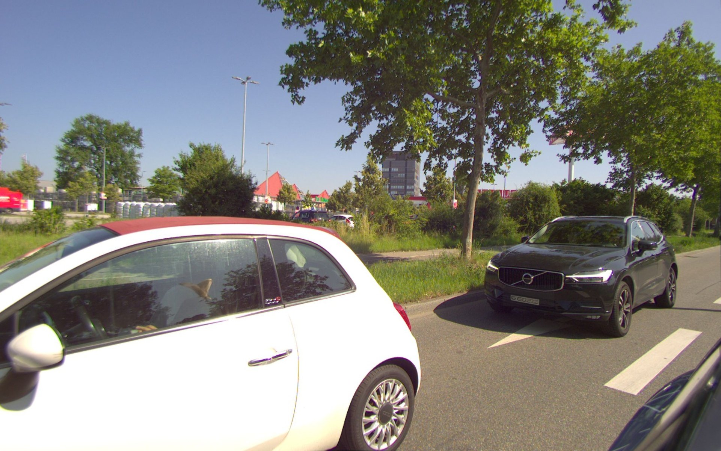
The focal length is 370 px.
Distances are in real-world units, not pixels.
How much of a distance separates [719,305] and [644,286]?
9.19 feet

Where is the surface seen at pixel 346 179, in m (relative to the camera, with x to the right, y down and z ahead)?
(-1.14, -5.13, 48.21)

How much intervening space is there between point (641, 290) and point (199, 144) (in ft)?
113

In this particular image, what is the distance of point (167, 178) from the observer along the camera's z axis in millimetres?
55232

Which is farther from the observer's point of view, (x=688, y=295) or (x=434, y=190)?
(x=434, y=190)

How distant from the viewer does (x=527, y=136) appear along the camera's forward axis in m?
12.2

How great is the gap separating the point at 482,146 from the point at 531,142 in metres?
3.80

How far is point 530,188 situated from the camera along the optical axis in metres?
26.8

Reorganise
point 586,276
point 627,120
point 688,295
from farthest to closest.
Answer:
point 627,120, point 688,295, point 586,276

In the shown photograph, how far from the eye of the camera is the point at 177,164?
106ft

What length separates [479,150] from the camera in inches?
395

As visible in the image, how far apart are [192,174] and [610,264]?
44.1ft

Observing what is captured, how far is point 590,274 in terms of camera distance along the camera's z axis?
16.1ft

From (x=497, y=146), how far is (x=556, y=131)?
37.2ft

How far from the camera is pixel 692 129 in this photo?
59.6 ft

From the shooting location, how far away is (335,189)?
160ft

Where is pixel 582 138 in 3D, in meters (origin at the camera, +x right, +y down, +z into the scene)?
(11.13, -3.91, 18.27)

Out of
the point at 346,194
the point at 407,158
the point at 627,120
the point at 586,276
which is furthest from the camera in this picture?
the point at 346,194

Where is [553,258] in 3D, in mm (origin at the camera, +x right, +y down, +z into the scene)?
(2718, 490, 5118)

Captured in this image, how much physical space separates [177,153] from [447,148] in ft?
88.9

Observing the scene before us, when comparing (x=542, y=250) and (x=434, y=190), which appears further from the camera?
(x=434, y=190)

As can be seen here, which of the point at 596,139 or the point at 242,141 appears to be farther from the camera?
the point at 242,141

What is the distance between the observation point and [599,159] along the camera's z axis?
2259 cm
